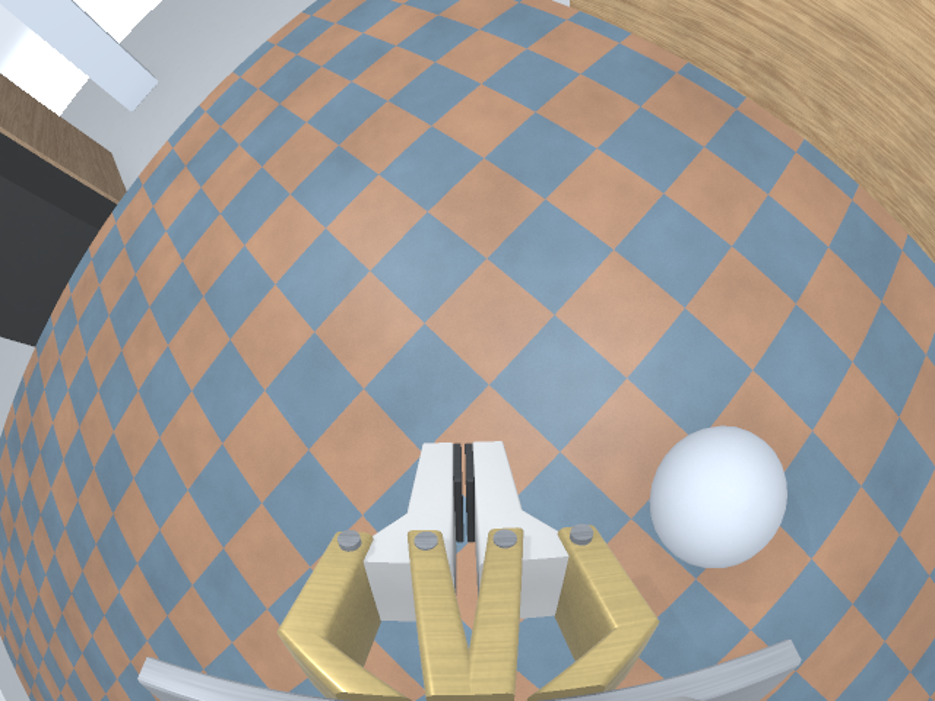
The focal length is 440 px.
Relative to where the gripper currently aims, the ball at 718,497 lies 8cm to the right and 1cm down.
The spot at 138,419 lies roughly 26cm from the fingertips.
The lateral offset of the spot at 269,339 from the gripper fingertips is 11cm to the left.
